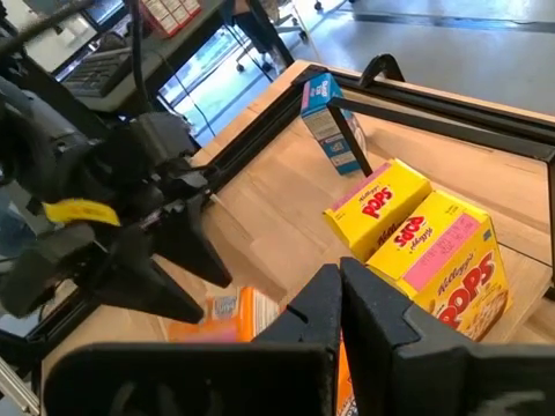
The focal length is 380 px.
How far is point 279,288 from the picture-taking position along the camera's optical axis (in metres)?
0.492

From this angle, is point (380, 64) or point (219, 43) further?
point (219, 43)

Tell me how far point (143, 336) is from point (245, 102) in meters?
2.606

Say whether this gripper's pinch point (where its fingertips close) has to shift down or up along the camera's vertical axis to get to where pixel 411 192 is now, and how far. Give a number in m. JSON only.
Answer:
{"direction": "up", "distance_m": 0.029}

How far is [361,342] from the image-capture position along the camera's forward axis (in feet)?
0.249

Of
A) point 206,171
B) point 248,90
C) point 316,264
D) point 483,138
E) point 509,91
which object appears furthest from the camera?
point 248,90

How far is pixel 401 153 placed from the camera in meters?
0.521

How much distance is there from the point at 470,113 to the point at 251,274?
1.202 ft

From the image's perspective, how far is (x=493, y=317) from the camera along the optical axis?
0.273 meters

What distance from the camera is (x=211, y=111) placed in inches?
125.82

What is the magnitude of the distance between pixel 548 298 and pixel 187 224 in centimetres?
32.1

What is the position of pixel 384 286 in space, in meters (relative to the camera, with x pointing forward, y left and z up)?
(0.083, -0.024, -0.017)

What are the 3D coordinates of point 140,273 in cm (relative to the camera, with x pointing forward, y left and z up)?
(25.0, 8.8, -4.3)

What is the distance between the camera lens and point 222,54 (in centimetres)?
345.2

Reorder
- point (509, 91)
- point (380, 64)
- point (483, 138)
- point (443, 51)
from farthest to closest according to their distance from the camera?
1. point (443, 51)
2. point (509, 91)
3. point (380, 64)
4. point (483, 138)

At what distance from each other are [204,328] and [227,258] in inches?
12.59

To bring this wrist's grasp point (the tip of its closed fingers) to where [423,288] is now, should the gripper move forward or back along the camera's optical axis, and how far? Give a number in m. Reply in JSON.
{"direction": "forward", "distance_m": 0.100}

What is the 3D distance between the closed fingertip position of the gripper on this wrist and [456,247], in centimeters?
13.4

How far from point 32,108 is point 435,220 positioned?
0.858ft

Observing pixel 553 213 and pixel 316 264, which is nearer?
pixel 553 213

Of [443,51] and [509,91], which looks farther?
[443,51]

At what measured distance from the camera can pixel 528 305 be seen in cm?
28.0

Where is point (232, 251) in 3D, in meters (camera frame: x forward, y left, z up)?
(0.590, 0.068, -0.067)

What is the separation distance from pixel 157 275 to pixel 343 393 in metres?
0.140

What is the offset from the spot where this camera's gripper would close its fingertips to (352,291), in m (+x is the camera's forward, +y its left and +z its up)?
(-0.026, 0.002, 0.000)

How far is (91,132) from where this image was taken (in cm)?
56.4

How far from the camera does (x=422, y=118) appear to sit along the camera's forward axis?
271 mm
